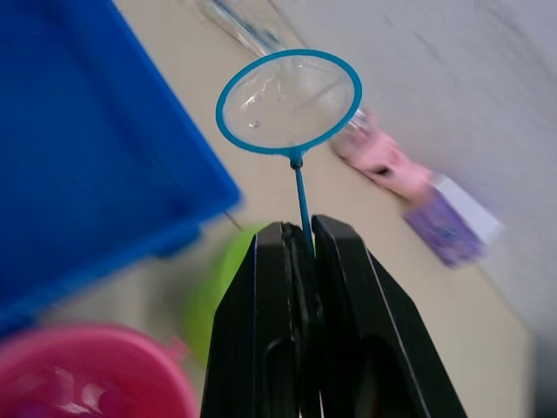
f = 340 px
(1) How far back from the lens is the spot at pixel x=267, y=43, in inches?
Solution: 20.9 in
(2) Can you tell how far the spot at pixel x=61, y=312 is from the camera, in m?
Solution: 0.200 m
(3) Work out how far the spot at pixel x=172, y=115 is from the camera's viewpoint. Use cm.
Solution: 26.1 cm
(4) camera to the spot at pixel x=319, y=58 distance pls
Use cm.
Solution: 18.3 cm
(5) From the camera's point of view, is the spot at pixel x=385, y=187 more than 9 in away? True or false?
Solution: true
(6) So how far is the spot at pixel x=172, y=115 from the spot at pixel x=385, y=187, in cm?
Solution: 37.5 cm
